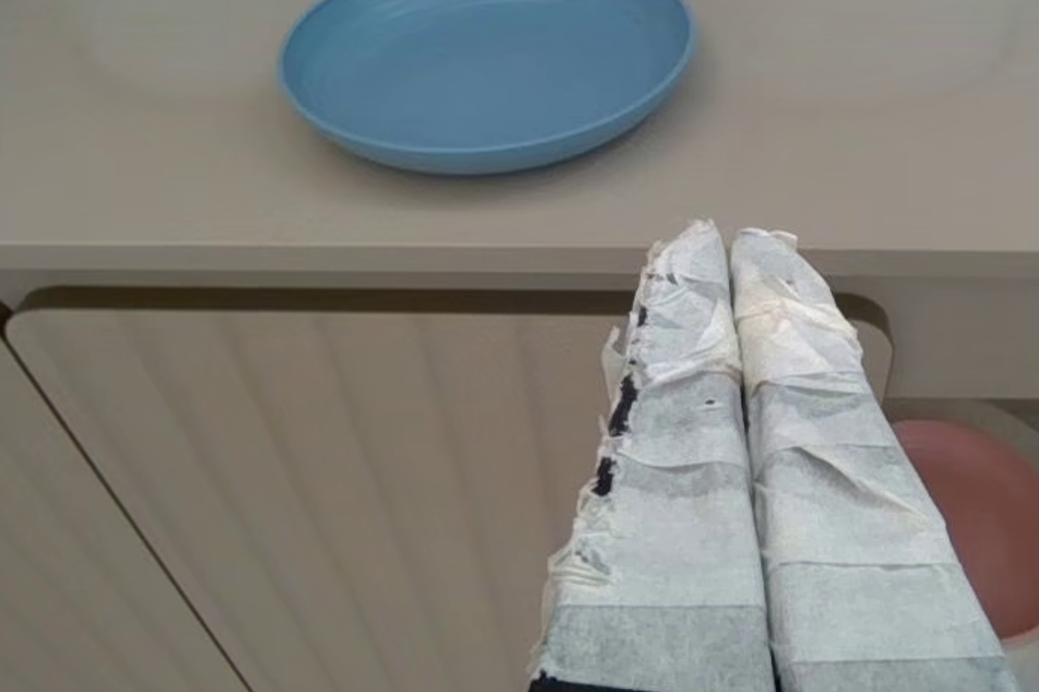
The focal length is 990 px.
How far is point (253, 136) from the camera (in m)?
0.466
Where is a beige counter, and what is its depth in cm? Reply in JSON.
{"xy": [1035, 115], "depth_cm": 46.4}
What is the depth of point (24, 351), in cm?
44.9
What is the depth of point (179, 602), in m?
0.604
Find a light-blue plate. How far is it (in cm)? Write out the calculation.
Position in the image: (489, 59)
Endpoints: (279, 78), (694, 46)
Apparent span = √((694 − 279)² + (78 − 46)²) = 416 px
Real span ≈ 19.5 cm
Depth = focal length × real span ÷ apparent span = 990 × 19.5 ÷ 416 = 46.4 cm
